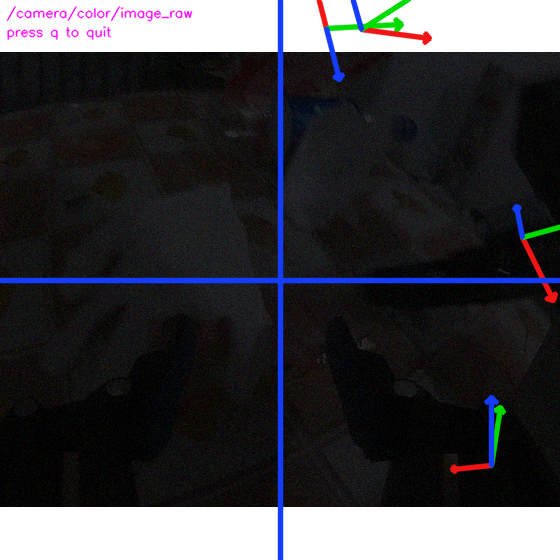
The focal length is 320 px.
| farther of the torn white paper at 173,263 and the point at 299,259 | The point at 299,259. |
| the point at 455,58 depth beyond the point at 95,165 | 38.4 inches. |
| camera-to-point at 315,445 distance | 5.8 inches. |
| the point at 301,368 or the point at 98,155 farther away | The point at 98,155. |
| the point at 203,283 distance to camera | 6.8 inches. |
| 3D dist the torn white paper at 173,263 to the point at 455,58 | 73.1 inches. |
